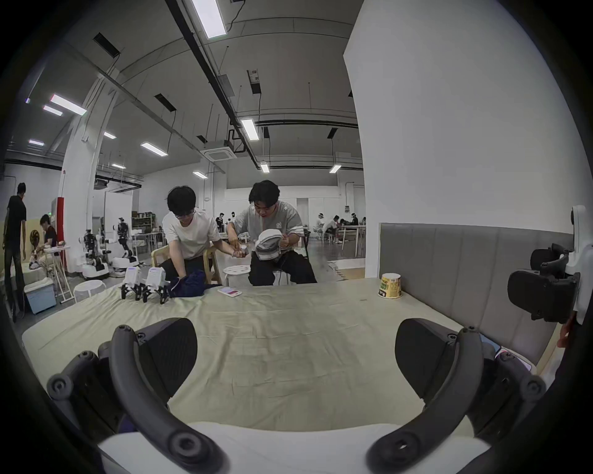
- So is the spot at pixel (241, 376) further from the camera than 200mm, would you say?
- Yes
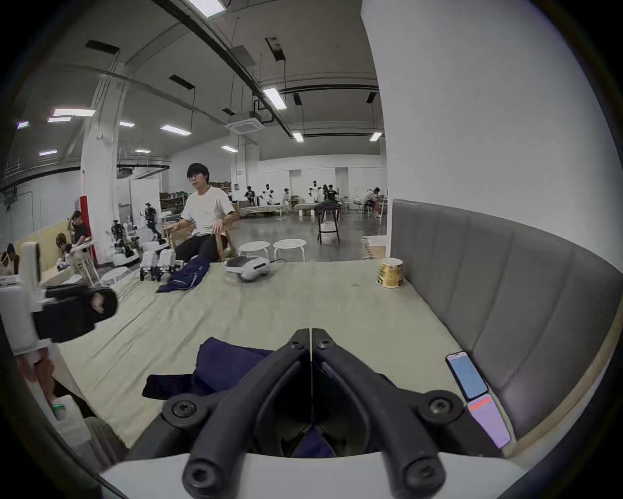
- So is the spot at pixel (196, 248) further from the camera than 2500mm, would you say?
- No
